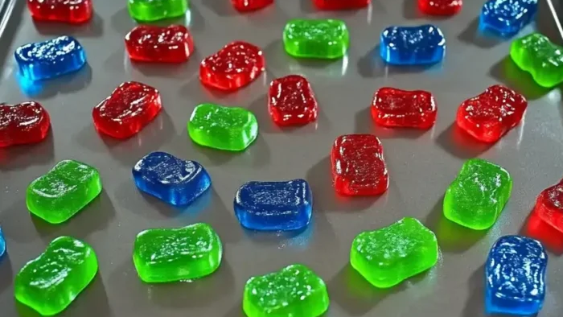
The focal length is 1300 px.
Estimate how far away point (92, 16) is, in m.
0.801
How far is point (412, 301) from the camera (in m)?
0.626
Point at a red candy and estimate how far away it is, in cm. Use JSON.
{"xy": [491, 113], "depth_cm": 70.8}
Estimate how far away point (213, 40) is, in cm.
78.7
